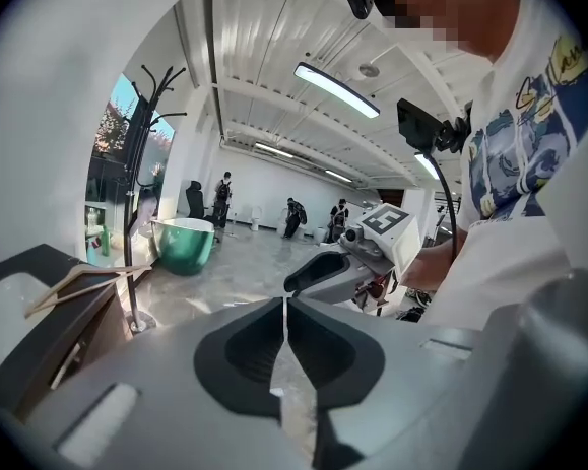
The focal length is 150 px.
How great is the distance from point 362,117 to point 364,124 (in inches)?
8.44

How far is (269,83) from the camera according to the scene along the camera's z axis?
1688mm

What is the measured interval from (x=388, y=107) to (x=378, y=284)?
2.655 m

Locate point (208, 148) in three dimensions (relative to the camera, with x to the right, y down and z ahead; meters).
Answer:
(-2.064, -2.082, 3.068)

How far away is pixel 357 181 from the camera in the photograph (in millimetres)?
5028

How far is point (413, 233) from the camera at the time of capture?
170mm

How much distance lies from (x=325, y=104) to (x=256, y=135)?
214.1cm

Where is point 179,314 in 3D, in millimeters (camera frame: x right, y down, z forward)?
(-978, 709, 1063)

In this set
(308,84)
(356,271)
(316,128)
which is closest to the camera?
(356,271)

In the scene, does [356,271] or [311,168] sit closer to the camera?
[356,271]

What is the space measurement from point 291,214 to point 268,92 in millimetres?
3523

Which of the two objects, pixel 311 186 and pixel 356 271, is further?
pixel 311 186

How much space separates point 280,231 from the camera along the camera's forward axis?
5115 millimetres

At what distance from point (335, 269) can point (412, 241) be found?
0.376 ft

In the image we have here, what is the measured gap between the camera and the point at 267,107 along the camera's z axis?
2307mm

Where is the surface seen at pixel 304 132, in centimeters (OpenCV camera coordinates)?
(25.5, -233.7, 306.8)

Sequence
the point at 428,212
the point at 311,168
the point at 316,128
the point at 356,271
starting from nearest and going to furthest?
the point at 356,271 < the point at 316,128 < the point at 428,212 < the point at 311,168

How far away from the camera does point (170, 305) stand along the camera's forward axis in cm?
109.7

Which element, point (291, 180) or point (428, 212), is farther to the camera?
point (291, 180)

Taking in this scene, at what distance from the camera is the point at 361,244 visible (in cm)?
20.6

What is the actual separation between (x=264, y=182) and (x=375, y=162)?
128.24 inches

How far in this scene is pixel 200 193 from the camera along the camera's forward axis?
263.0 centimetres

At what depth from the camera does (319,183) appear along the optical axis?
503.5 cm
